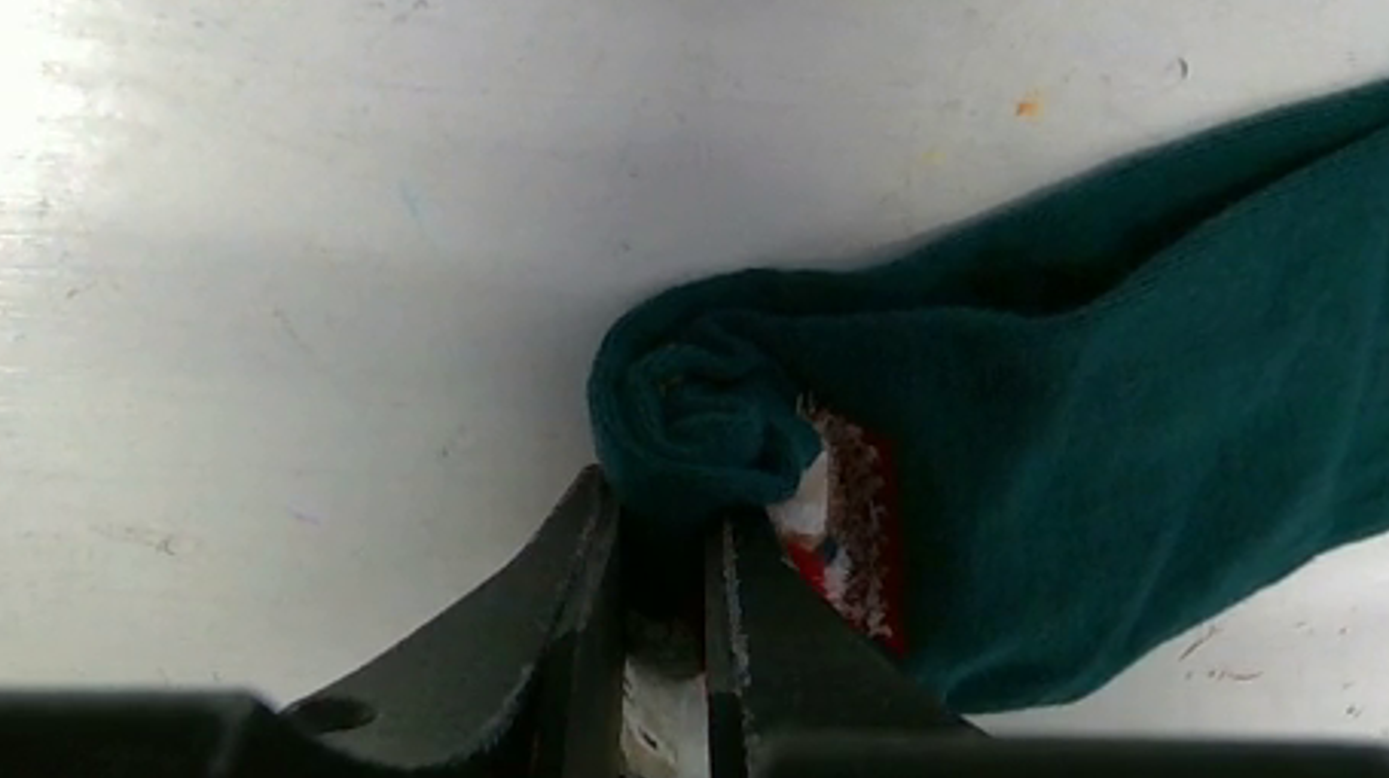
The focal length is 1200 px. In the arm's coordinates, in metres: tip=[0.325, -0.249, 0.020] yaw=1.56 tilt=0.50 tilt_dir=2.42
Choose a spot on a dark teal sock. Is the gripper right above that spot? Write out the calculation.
Dark teal sock: at (1320, 324)
Spot straight below the gripper: (674, 497)
Gap right in the picture ≈ 0.100 m
Gap up in the picture ≈ 0.008 m
Picture right, in the arm's axes = (cos(yaw), sin(yaw)) = (cos(1.56), sin(1.56)) = (0.011, 1.000)
Picture up, in the arm's axes = (-sin(yaw), cos(yaw)) = (-1.000, 0.011)
Move = gap right × picture right + gap up × picture up = 0.100 × (0.011, 1.000) + 0.008 × (-1.000, 0.011) = (-0.007, 0.100) m
Target = tip + move = (0.325, -0.249) + (-0.007, 0.100) = (0.318, -0.149) m
Length of the move = √((-0.007)² + 0.100²) = 0.100 m
Lined up (within 0.02 m)? 0.100 ≥ 0.02, so no
